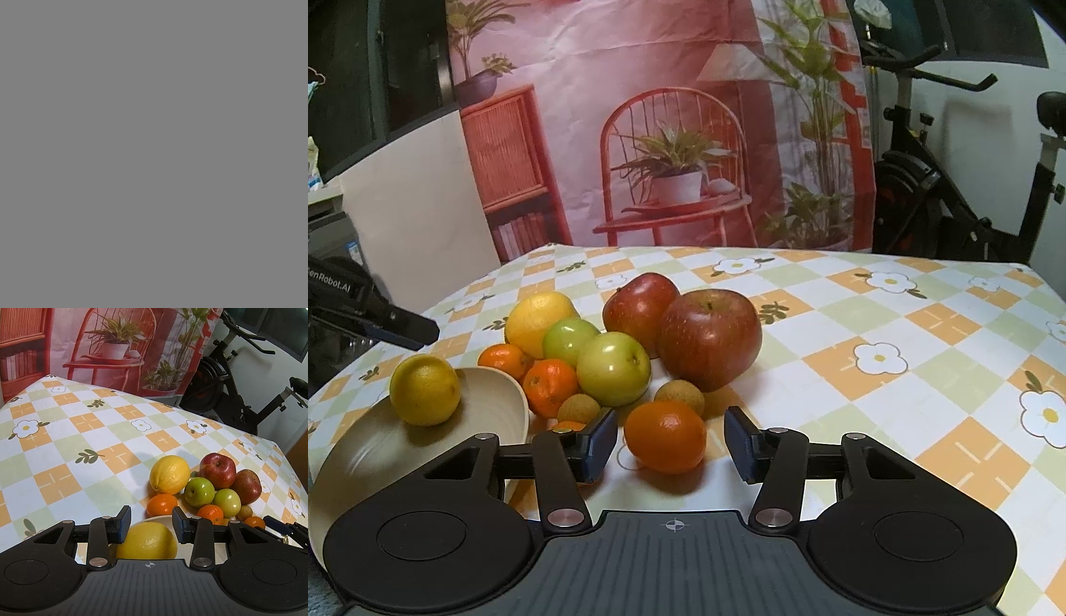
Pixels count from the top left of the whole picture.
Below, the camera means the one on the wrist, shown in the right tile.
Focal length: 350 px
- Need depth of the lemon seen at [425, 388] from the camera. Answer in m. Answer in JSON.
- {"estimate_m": 0.199}
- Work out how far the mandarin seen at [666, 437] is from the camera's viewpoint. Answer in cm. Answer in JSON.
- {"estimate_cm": 14.4}
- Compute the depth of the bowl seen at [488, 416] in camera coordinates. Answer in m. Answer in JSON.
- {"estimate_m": 0.223}
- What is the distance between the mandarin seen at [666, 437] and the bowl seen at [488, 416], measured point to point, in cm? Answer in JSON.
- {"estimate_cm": 15.2}
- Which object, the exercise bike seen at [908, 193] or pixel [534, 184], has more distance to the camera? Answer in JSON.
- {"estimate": "exercise bike seen at [908, 193]"}
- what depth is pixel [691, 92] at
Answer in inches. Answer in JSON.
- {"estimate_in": 31.1}
